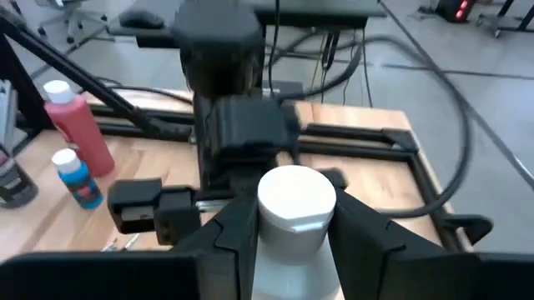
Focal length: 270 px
From where the picture was taken, the paint bottle at pixel (68, 108) is about fifteen inches away.
As the crow flies, the white cap at pixel (58, 90) to the white-capped bottle at pixel (295, 274) is sixteen inches.
In this image, the depth of the white cap at pixel (58, 90) is roughly fourteen inches.
In real life, the paint bottle at pixel (68, 108) is about six inches long.
